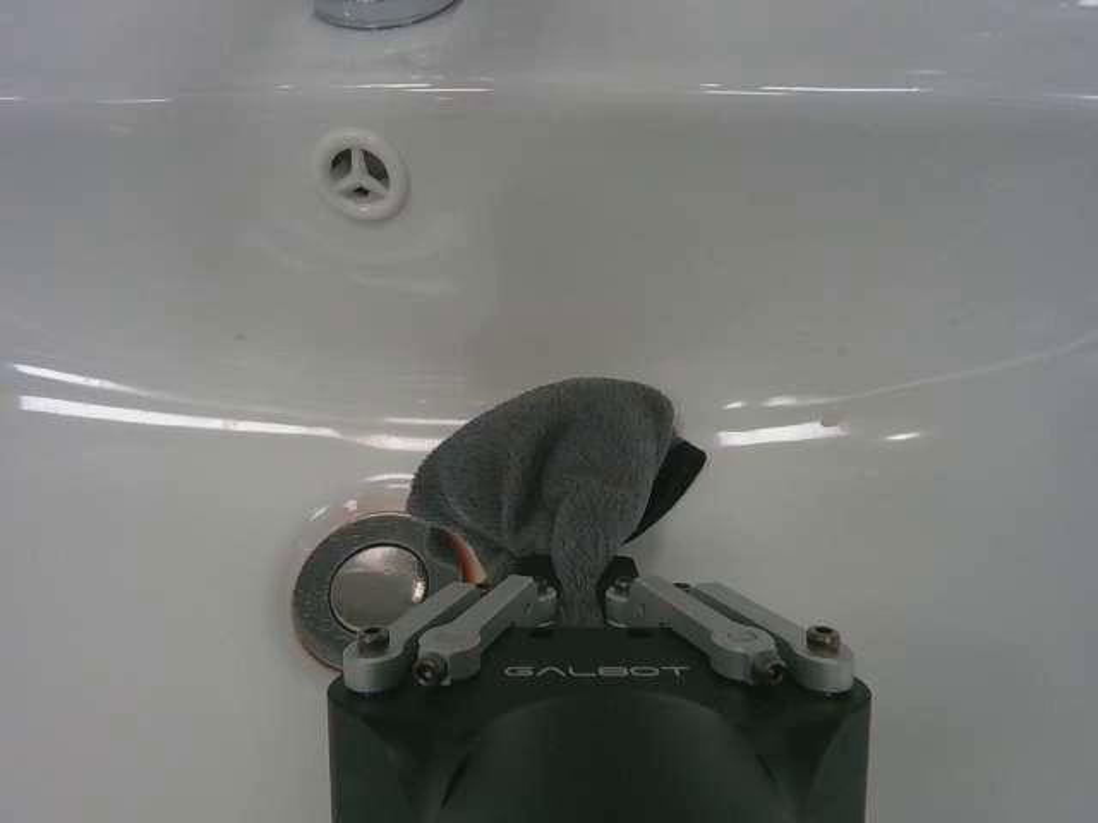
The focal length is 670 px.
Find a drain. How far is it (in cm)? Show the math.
Position in the image: (361, 170)
Edge pixels: (352, 129), (370, 220)
Size in pixels = √((370 - 352)² + (220 - 129)²) = 93 px
Actual size ≈ 2.8 cm
Depth = focal length × actual size / size in pixels = 670 × 2.8 / 93 = 20.2 cm
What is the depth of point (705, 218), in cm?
22.1
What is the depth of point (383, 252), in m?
0.233
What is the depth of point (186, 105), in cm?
21.0
